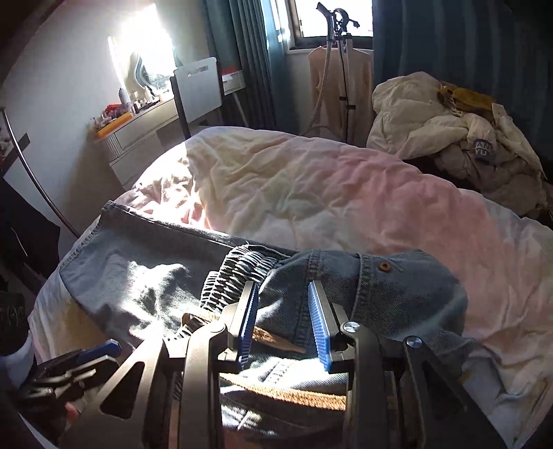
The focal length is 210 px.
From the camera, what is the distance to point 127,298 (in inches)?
9.47

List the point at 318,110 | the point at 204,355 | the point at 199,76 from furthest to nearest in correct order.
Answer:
the point at 318,110 → the point at 199,76 → the point at 204,355

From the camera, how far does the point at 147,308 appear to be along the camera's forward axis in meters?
0.23

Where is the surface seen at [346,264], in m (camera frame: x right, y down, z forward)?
(0.061, 0.030, 0.189)

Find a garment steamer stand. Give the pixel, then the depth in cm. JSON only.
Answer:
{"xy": [340, 69], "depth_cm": 85.7}

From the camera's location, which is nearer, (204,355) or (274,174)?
(204,355)

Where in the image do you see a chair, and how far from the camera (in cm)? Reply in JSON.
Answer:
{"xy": [197, 89], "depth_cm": 88.3}

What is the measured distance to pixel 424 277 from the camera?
15.7 cm

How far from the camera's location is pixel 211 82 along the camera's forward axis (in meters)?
0.94

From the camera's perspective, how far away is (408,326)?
0.443 feet

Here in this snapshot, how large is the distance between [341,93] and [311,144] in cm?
88.0

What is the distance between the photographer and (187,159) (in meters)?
0.47

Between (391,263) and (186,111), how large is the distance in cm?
116.3

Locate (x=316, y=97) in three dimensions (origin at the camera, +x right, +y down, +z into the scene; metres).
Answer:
(0.226, -0.873, 1.157)

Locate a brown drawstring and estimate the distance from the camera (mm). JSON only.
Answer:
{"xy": [270, 336], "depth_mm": 165}

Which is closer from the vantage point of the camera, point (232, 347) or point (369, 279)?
point (232, 347)

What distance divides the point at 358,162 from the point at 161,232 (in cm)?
37.3

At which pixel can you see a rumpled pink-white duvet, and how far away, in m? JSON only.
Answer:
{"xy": [311, 187], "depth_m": 0.356}

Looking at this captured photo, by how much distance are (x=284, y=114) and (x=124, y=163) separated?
118.1cm

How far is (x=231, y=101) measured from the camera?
4.634 feet

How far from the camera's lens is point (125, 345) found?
0.624 ft
